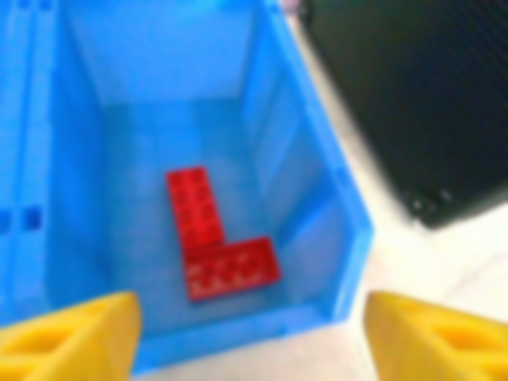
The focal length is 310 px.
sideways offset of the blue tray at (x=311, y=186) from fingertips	36 mm right
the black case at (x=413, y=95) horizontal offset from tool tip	132 mm right
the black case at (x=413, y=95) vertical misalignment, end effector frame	33 mm up
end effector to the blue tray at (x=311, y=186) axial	98 mm
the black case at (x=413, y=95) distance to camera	249 mm
